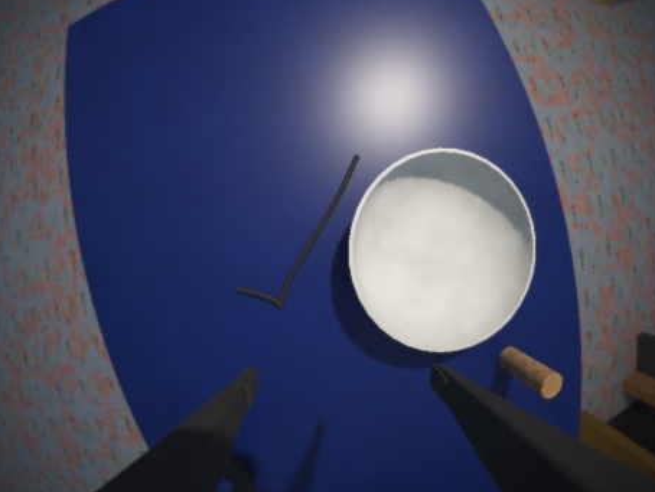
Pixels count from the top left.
Euclidean distance the bowl seen at <442, 250> to the cylinder seen at <531, 372> (millimetres): 151
camera range to the bowl seen at <442, 250> (millimetres): 318
camera proximity the cylinder seen at <531, 372> vs the surface at <277, 406>: cylinder seen at <531, 372>
camera-to-surface at <19, 297> distance (millimetres): 1147
the surface at <430, 442> range from camera (millimetres): 326
distant one of the surface at <97, 339>, the surface at <308, 2>: surface at <97, 339>
the surface at <585, 282> distance from viewpoint (millimetres): 1162
